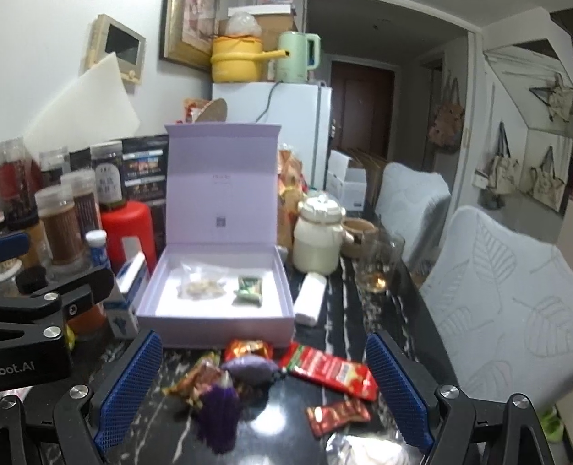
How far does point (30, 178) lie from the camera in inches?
13.66

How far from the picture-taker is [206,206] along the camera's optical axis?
1.777 ft

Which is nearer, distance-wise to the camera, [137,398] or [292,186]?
[137,398]

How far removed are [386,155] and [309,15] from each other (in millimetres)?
2373

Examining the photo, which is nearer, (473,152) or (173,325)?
(173,325)

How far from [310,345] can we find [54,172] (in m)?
0.507

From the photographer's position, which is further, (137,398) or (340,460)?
(340,460)

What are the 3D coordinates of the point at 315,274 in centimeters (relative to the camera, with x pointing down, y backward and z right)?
(8.1, -54.4, 5.7)

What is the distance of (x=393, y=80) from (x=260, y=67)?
318.5 cm

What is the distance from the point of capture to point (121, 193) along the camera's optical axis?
425 millimetres

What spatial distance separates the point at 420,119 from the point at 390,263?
125.89 inches

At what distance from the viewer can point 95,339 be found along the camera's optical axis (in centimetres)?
34.1

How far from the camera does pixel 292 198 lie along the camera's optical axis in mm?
565

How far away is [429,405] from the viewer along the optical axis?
0.205 ft

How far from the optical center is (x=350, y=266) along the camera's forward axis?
2.069 ft

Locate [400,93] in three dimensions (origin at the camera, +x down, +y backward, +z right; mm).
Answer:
(-1952, -3383, 1615)

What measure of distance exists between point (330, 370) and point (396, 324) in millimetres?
179

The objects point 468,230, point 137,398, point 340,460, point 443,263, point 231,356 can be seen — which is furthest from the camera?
point 443,263

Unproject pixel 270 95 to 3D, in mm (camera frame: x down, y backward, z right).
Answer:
(-581, -1094, -58)

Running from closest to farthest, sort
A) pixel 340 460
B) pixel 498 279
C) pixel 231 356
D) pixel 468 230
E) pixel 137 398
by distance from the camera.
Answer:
pixel 137 398, pixel 340 460, pixel 231 356, pixel 498 279, pixel 468 230

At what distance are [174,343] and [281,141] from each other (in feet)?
3.249

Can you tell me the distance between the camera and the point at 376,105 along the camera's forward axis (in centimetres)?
361.7

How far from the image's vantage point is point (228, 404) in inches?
9.81
